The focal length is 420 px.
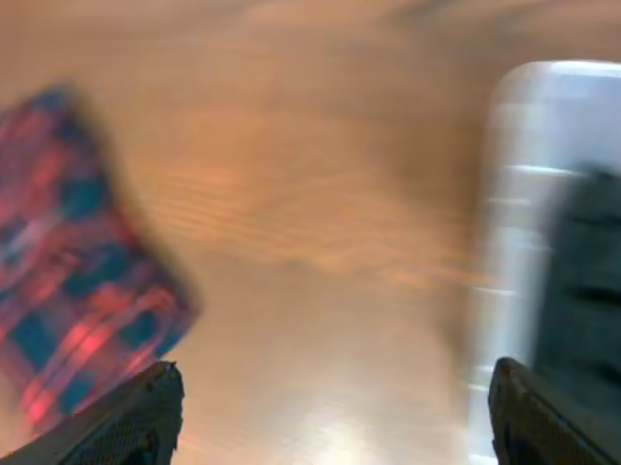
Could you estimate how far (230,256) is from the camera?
0.392m

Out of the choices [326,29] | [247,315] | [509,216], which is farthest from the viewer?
[326,29]

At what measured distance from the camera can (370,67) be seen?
395mm

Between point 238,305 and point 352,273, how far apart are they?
4.21 inches

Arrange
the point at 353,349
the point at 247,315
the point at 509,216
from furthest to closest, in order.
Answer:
the point at 247,315 → the point at 353,349 → the point at 509,216

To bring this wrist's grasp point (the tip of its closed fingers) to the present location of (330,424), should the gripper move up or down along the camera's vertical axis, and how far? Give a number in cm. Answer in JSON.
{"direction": "down", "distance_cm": 12.6}

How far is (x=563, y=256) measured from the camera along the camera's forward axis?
315 millimetres

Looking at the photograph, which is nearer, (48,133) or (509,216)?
(509,216)

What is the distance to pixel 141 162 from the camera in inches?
16.90

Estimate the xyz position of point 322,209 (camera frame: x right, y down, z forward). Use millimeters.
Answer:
(11, -20, 381)

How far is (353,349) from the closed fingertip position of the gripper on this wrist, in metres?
0.269

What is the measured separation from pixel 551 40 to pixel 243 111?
0.290 meters

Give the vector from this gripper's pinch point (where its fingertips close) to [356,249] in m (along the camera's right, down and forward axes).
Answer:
(0.038, -0.019, 0.273)

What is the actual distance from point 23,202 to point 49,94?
0.410 ft

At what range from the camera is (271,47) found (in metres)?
0.422

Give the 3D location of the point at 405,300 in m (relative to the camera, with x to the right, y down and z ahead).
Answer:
(0.080, 0.057, 0.352)

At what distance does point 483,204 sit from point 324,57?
20.6cm

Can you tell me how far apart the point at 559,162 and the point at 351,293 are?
0.653 ft

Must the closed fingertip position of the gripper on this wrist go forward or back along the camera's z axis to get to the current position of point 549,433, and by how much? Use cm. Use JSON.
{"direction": "back", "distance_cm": 2.7}

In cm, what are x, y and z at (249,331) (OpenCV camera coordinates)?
(-5.4, 8.8, 37.6)

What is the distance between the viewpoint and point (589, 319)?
298 millimetres

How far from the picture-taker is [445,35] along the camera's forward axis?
1.263 ft

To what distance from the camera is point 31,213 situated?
41.2 centimetres

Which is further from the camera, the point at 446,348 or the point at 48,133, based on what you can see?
the point at 48,133

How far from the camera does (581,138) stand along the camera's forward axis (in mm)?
285

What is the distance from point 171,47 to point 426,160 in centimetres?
29.3

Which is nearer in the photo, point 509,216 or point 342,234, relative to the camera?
point 509,216
